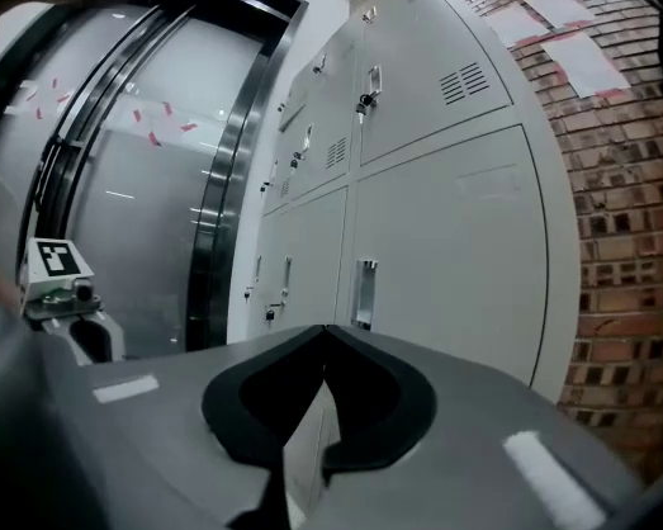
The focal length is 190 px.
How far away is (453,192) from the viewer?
0.20 meters

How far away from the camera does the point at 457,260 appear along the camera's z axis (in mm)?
194

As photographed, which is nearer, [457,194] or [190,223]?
[457,194]

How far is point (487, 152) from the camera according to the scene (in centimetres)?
16.1

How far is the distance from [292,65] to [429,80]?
141.5 centimetres

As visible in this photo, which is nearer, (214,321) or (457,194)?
(457,194)

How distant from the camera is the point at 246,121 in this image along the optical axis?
83.3cm

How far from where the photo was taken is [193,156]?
0.82 metres

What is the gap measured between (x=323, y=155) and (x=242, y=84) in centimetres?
121.2

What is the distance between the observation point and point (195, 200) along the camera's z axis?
853 mm

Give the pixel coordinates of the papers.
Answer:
(571, 38)

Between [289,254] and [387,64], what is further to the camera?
[289,254]

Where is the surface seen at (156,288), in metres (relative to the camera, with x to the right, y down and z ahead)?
(-0.872, 0.144, 0.766)

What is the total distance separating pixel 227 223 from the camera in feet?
2.67

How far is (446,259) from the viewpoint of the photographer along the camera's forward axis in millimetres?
204

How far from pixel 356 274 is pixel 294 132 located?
2.307 ft

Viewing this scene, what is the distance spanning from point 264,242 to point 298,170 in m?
0.33

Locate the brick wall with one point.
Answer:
[634,236]

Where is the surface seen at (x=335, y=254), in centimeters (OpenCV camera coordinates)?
(0.7, -2.1, 37.2)
